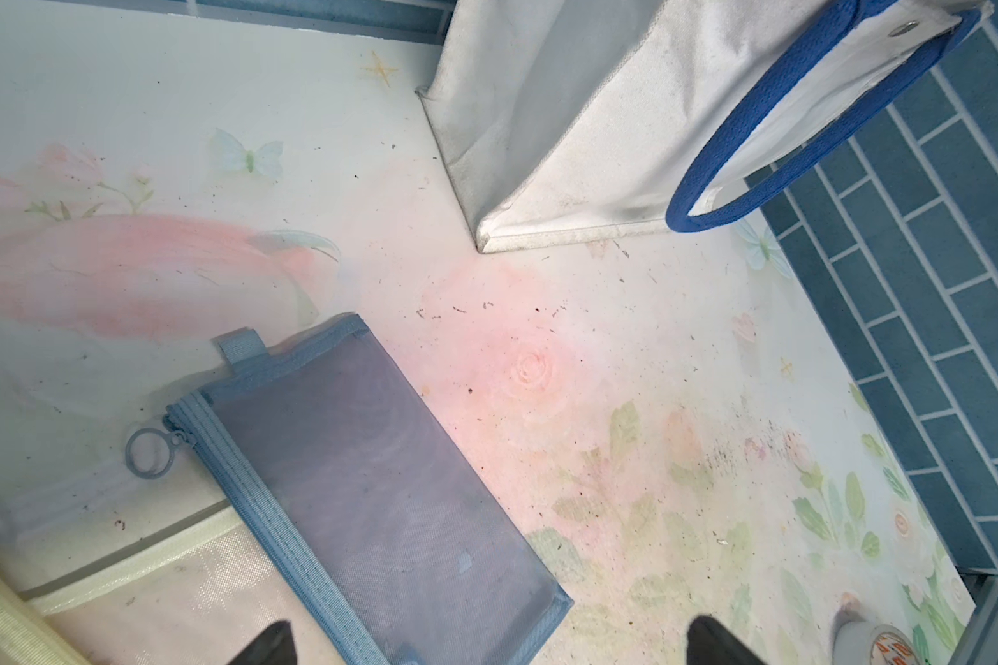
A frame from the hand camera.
wrist-cam end effector alignment to the canvas bag near <617, 89>:
Right by 7.1cm / up by 11.7cm
tool tip to the canvas bag near <617, 89> along axis:
22.4cm
